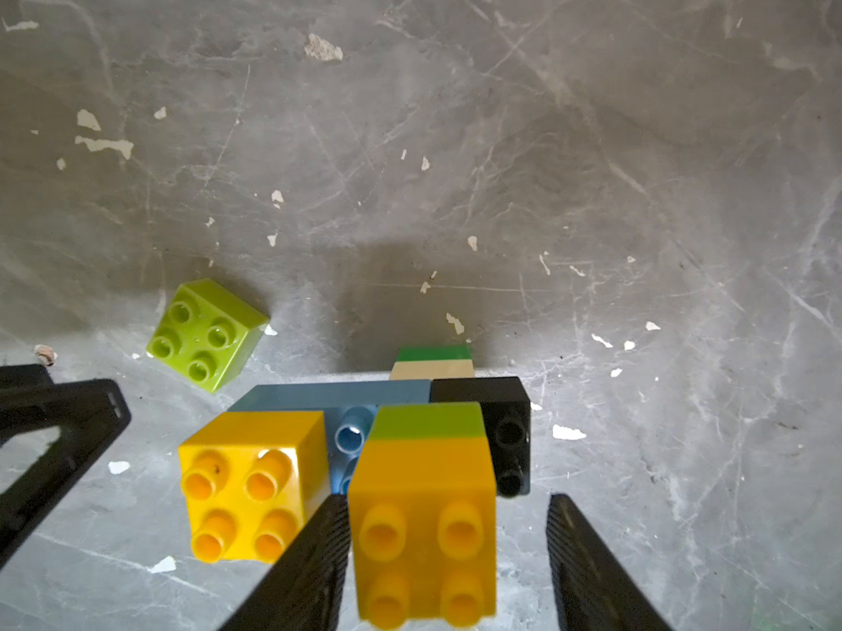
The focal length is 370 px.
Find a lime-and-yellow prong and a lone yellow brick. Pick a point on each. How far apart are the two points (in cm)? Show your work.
Lime-and-yellow prong: at (425, 486), depth ~ 8.0 cm
Lone yellow brick: at (250, 480), depth ~ 9.4 cm
Gap in the image plane ~ 4.6 cm
Depth gap = 9.4 - 8.0 = 1.4 cm
Distance = sqrt(gap in the image plane**2 + depth gap**2) = sqrt(4.6**2 + 1.4**2) = 4.8 cm
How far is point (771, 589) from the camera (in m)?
0.199
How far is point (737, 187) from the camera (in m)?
0.165
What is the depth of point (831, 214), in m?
0.167
